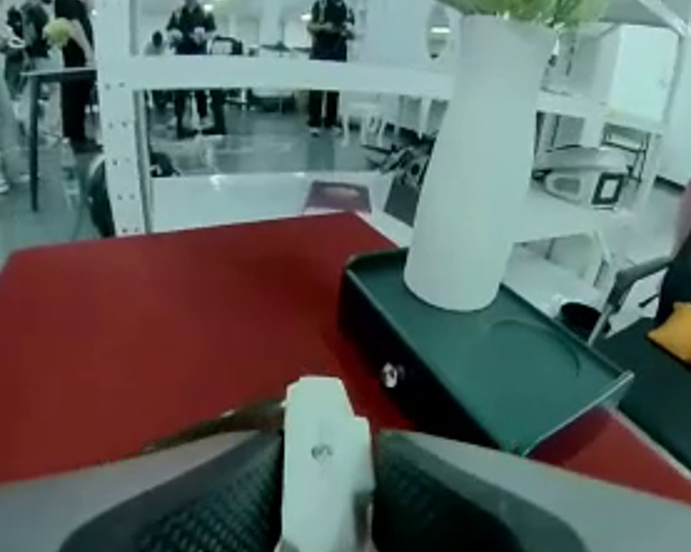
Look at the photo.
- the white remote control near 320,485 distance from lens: 10.3 cm.
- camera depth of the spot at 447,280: 32.6 cm.
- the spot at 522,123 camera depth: 26.0 cm.
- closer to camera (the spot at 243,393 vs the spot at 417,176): The spot at 243,393.
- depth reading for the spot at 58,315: 37.5 cm.
